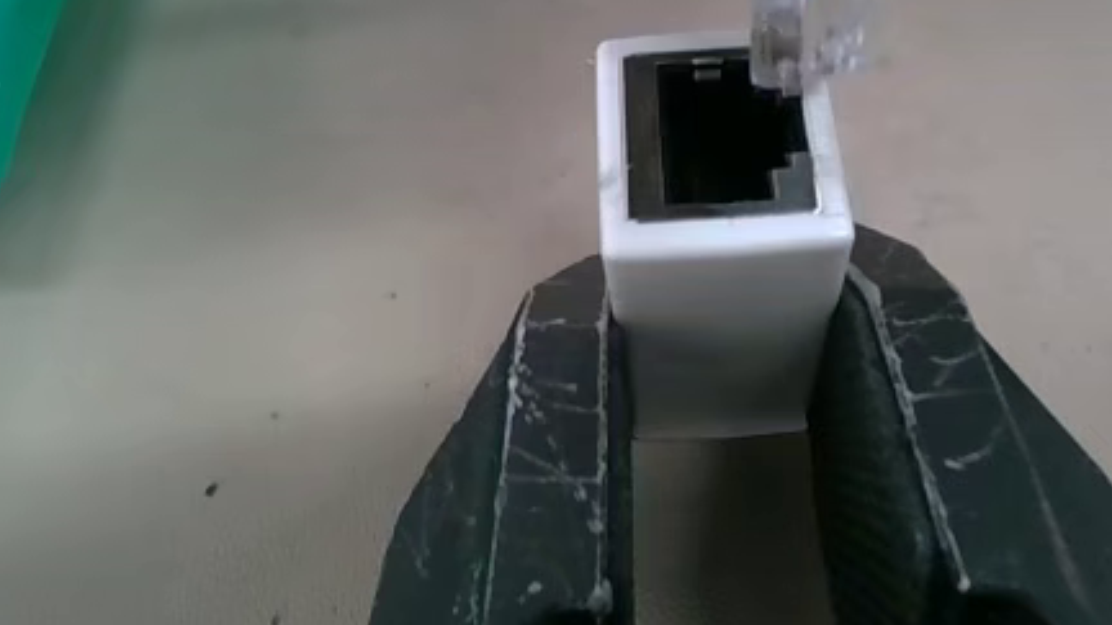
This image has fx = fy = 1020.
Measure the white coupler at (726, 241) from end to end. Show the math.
Actual size ≈ 3.6 cm
Edges: (718, 35), (735, 436)
Apparent size = √((735 - 718)² + (436 - 35)²) = 401 px
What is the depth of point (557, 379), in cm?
7.1
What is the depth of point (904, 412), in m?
0.067
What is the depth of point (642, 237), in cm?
7.4
